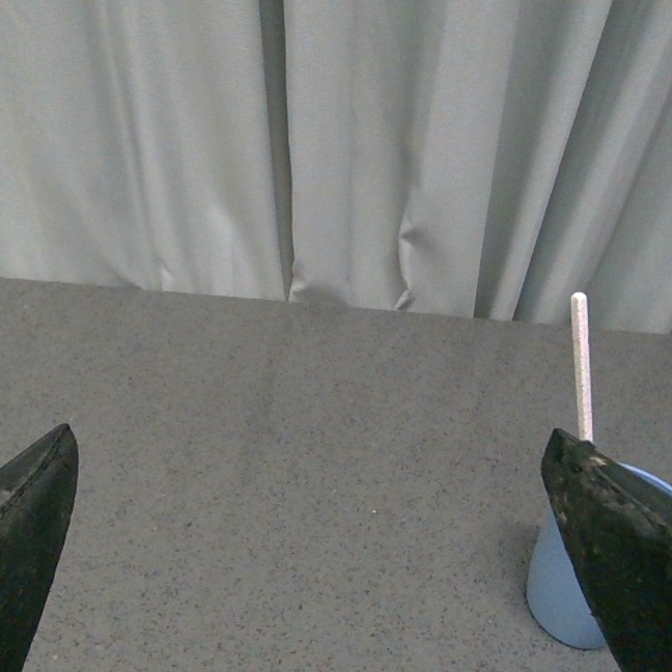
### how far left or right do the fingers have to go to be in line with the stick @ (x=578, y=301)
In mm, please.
The arm's lateral step to align the jaws with the stick @ (x=578, y=301) is 158 mm right.

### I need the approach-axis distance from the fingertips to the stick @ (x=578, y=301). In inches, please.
For the fingertips to be even with the stick @ (x=578, y=301), the arm must advance 7.1 in.

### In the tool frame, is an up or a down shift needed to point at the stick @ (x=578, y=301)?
In gripper coordinates, the vertical direction toward the stick @ (x=578, y=301) is down.

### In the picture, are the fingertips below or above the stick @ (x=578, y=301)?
The fingertips appear below the stick @ (x=578, y=301) in the picture.

